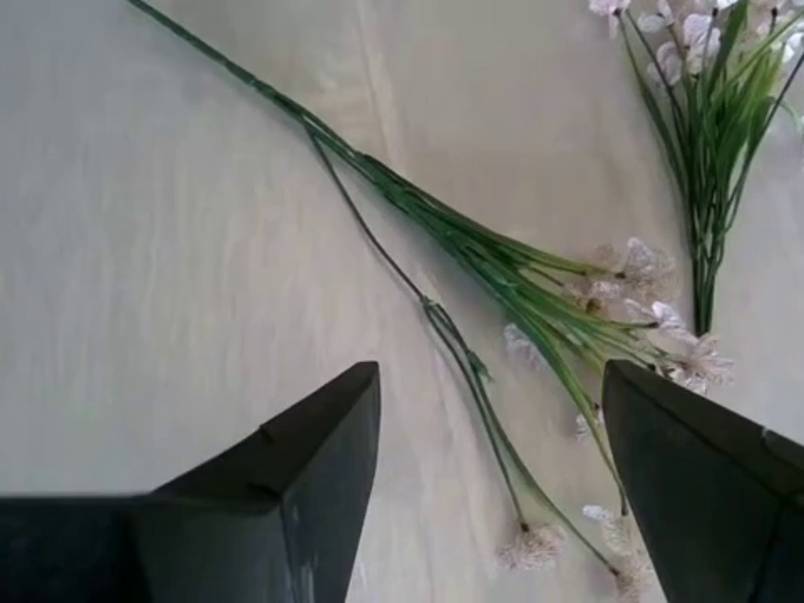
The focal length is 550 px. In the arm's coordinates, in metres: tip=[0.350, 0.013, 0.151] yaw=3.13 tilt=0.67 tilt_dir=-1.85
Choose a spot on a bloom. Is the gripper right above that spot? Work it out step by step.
Bloom: at (536, 546)
Going straight down, the gripper lands at: (390, 426)
Gap right in the image ≈ 0.070 m
Gap up in the image ≈ -0.055 m
Image right, in the arm's axes = (cos(yaw), sin(yaw)) = (cos(3.13), sin(3.13)) = (-1.000, 0.012)
Image up, in the arm's axes = (-sin(yaw), cos(yaw)) = (-0.012, -1.000)
Move = gap right × image right + gap up × image up = 0.070 × (-1.000, 0.012) + (-0.055) × (-0.012, -1.000) = (-0.069, 0.056) m
Goal = tip + move = (0.350, 0.013) + (-0.069, 0.056) = (0.281, 0.069) m
Distance to move = √((-0.069)² + 0.056²) = 0.089 m
Lined up (within 0.02 m)? 0.089 ≥ 0.02, so no
